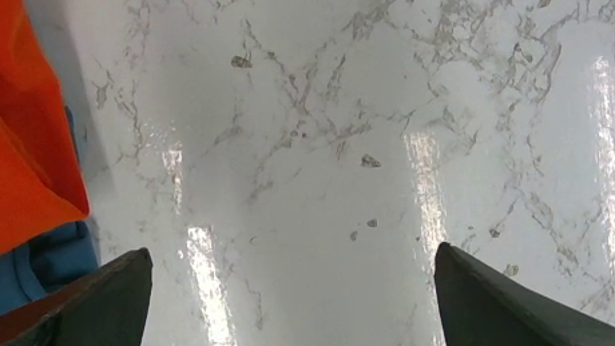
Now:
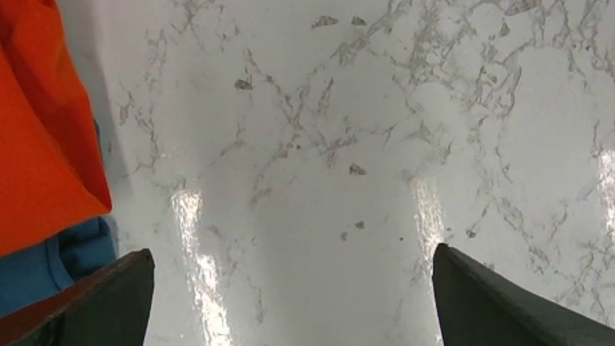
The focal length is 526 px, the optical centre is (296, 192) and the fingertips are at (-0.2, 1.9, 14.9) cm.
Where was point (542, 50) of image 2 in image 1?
[586, 24]
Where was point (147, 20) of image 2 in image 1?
out of view
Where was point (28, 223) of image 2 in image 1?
out of view
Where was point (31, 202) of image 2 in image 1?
out of view
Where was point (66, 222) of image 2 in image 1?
[33, 230]
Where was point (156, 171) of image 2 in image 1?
[141, 162]
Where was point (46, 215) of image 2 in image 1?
[9, 223]
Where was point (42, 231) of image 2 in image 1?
[6, 241]
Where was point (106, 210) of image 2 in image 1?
[81, 214]
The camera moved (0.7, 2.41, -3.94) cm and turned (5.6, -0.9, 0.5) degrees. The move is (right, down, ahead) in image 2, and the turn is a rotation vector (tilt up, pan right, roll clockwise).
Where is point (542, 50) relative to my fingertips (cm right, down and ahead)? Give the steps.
Match in image 1: (586, 24)
Lens distortion: small
With the camera's turn undone = (586, 24) rotated by (-5.6, 0.9, -0.5) degrees = (588, 75)
Parallax in x = 588 - 542 = 46 px
Pixels from centre = 588 - 296 = 292 px
Depth = (focal length * move right - pixels from centre * move ahead) / parallax = (526 * 0.7 - 292 * (-3.94)) / 46 = (368.2 - (-1150.48)) / 46 = 1518.68 / 46 = 33.0 cm
Right of the camera ≈ 15.6 cm
Down from the camera ≈ -9.0 cm
From the fingertips = (right, down, depth) - fingertips = (15.6, -9.0, 33.0) - (-0.2, 1.9, 14.9) = (15.8, -10.9, 18.1) cm
Is that point where the fingertips would close? no
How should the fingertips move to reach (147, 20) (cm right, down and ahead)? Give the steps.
Match in image 1: out of view, so can't triangulate
Depth ≈ 30.9 cm
Right of the camera = (x - centre x) * depth / focal length = (147 - 296) * 30.9 / 526 = -8.8 cm
Down from the camera = (y - centre y) * depth / focal length = (20 - 192) * 30.9 / 526 = -10.1 cm
From the fingertips = (right, down, depth) - fingertips = (-8.8, -10.1, 30.9) - (-0.2, 1.9, 14.9) = (-8.6, -12.0, 16.0) cm
Is that point where the fingertips would close? no
